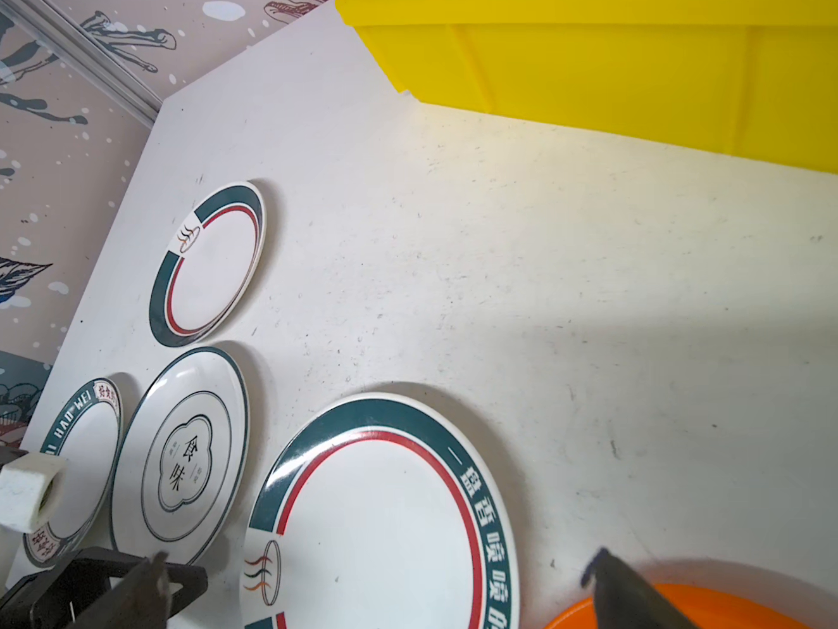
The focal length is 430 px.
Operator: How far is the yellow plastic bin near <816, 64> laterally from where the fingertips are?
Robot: I need to move sideways to line up with the yellow plastic bin near <816, 64>, and the move is 0.158 metres to the right.
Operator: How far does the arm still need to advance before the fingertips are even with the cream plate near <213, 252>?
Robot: Depth-wise, along the approach, the cream plate near <213, 252> lies in front of the fingers by 0.396 metres.
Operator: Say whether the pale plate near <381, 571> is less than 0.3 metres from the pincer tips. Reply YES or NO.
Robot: YES.
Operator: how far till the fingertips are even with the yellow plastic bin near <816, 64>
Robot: The gripper's remaining advance to be level with the yellow plastic bin near <816, 64> is 0.114 metres.
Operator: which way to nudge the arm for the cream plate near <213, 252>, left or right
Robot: For alignment with the cream plate near <213, 252>, the direction of travel is left.
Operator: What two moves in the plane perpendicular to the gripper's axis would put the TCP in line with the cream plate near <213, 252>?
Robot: The sideways and vertical offset from the gripper's axis to the cream plate near <213, 252> is 0.180 metres to the left and 0.048 metres down.
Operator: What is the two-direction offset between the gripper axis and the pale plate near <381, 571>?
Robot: The alignment correction needed for the pale plate near <381, 571> in the end effector's frame is 0.002 metres to the right and 0.137 metres down.
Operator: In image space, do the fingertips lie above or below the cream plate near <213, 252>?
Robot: In the picture, the fingertips are below the cream plate near <213, 252>.
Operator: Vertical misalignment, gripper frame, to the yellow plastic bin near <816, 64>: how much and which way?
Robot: The TCP, moving up or down in the tool frame to center on the yellow plastic bin near <816, 64>, needs to go 0.100 metres up.
